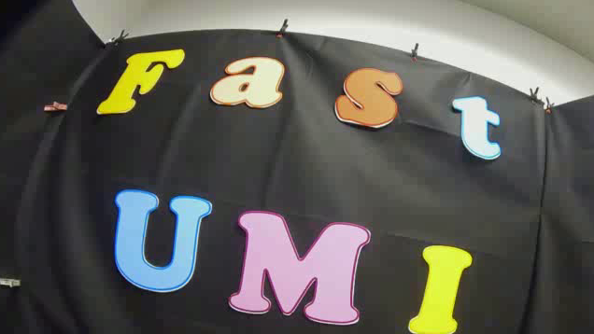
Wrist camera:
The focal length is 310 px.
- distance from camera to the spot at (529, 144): 34 inches
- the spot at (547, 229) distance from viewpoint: 29 inches
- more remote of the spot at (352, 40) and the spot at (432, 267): the spot at (352, 40)
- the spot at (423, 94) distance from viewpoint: 37 inches
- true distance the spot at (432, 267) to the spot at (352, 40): 37 inches
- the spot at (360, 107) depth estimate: 37 inches
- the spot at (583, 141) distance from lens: 28 inches
